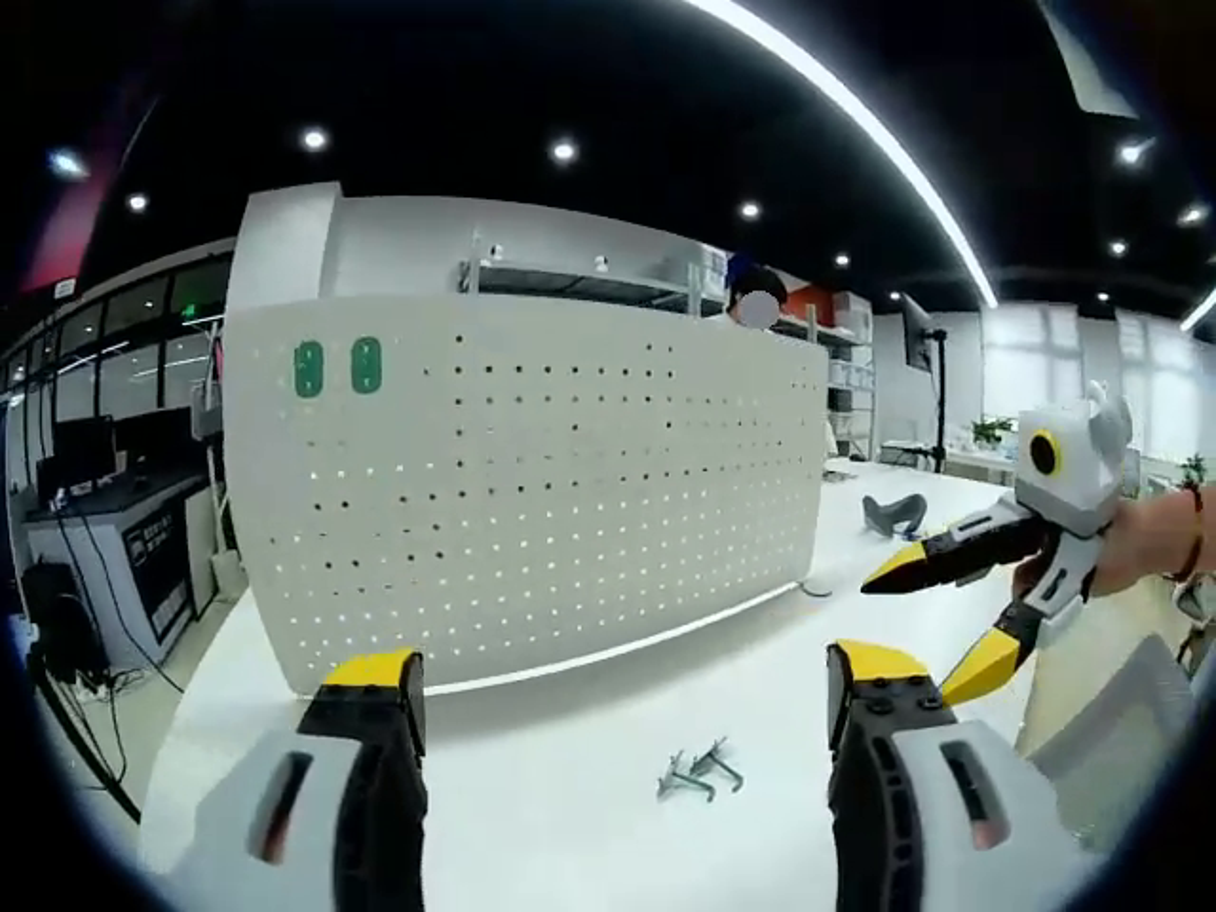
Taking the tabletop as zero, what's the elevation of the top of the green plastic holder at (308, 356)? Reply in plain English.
Measured up from the tabletop, the highest point of the green plastic holder at (308, 356) is at 33.2 cm.
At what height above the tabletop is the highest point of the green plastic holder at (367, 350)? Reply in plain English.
Measured up from the tabletop, the highest point of the green plastic holder at (367, 350) is at 33.2 cm.
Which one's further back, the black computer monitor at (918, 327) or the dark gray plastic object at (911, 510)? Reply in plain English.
Out of the black computer monitor at (918, 327) and the dark gray plastic object at (911, 510), the one further from the camera is the black computer monitor.
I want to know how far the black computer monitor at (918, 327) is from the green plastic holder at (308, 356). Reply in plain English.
The distance of the black computer monitor at (918, 327) from the green plastic holder at (308, 356) is about 229.6 cm.
